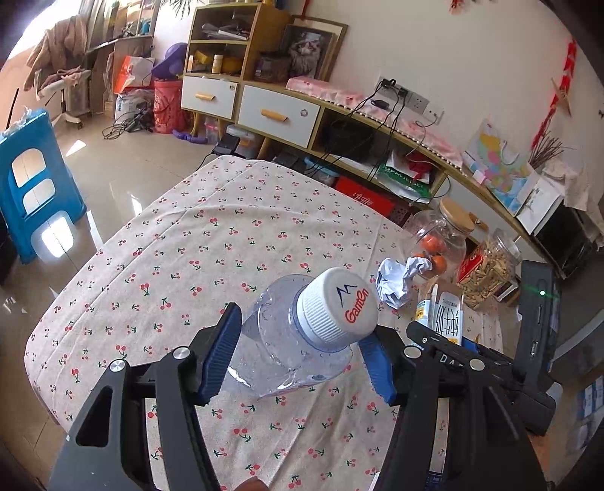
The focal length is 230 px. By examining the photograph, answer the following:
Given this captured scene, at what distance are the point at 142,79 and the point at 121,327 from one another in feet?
5.995

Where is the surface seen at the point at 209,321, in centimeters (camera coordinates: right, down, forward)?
(-10.2, 8.3, 24.8)

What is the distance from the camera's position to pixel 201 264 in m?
0.295

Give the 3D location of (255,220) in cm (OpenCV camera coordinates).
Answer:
(-6.8, -4.8, 37.4)

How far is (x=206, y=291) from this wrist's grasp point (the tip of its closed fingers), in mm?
182

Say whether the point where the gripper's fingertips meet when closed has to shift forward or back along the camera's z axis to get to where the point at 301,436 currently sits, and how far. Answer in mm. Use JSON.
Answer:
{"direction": "forward", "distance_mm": 54}

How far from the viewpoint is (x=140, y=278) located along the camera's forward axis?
25.2cm

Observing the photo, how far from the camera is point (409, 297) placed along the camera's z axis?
0.322m

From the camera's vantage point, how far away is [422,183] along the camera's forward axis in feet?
2.739

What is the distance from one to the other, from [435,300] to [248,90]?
3.393 ft

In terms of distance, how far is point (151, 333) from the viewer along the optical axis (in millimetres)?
214

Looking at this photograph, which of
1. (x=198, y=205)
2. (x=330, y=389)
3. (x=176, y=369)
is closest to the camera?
(x=176, y=369)

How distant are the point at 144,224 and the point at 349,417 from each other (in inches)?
15.79

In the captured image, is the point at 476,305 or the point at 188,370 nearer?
the point at 188,370

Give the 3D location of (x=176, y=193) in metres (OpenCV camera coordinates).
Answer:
(-0.225, -0.106, 0.383)

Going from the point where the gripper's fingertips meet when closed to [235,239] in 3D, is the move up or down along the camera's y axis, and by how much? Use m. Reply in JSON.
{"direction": "up", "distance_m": 0.050}

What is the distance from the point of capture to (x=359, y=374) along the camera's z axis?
0.250 meters

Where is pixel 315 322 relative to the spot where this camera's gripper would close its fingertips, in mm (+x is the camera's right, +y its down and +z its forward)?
(7, -7, -43)

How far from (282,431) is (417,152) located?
3.155ft

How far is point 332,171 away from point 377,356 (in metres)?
0.990

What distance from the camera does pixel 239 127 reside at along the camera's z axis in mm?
980

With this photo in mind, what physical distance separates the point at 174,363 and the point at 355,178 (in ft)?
3.322

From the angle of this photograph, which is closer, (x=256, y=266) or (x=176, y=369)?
(x=176, y=369)

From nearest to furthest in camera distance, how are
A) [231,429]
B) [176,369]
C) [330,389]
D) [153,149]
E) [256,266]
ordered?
[176,369] < [231,429] < [330,389] < [256,266] < [153,149]

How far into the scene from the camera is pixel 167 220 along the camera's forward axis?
33.0cm

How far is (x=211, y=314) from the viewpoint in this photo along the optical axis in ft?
0.836
